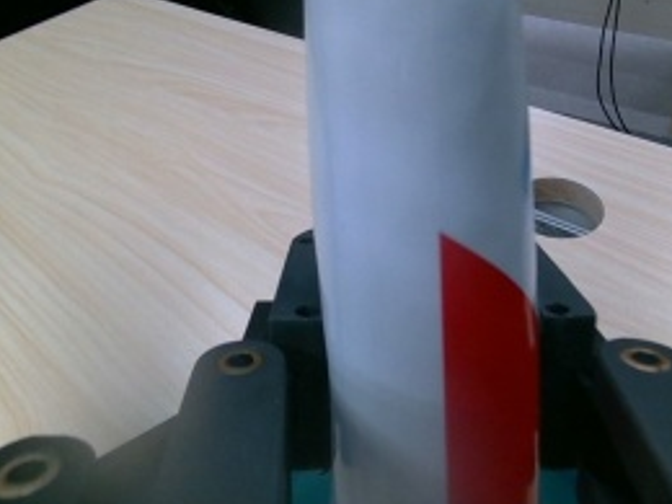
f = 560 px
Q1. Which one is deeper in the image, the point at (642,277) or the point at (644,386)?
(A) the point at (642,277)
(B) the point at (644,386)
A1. A

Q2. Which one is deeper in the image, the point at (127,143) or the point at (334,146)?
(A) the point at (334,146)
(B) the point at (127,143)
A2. B

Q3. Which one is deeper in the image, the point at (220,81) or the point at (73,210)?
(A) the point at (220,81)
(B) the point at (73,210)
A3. A

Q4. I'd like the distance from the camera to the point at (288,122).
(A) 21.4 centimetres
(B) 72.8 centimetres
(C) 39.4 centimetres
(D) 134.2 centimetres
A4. C

